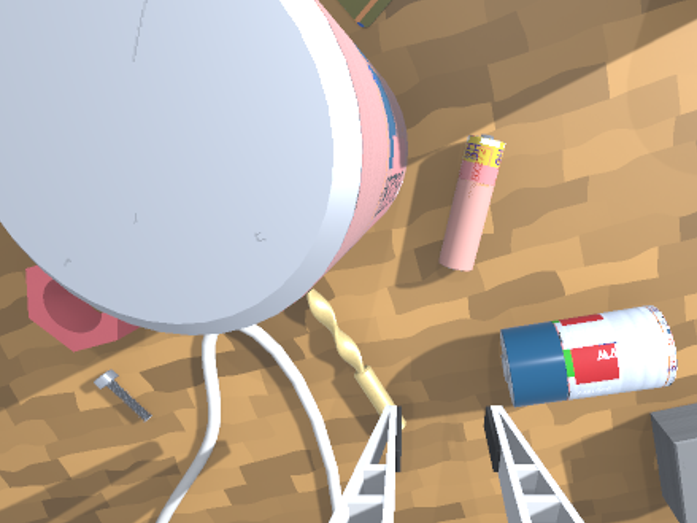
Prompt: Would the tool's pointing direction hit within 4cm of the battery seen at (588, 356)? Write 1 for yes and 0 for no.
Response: 0

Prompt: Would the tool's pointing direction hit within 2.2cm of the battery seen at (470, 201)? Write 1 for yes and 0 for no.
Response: 0

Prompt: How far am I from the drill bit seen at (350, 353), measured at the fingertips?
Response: 7.9cm.

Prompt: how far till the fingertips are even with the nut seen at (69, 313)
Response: 7.2cm.

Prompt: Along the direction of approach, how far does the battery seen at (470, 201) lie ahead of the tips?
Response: 6.4cm.

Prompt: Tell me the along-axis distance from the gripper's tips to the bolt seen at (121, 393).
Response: 7.1cm.

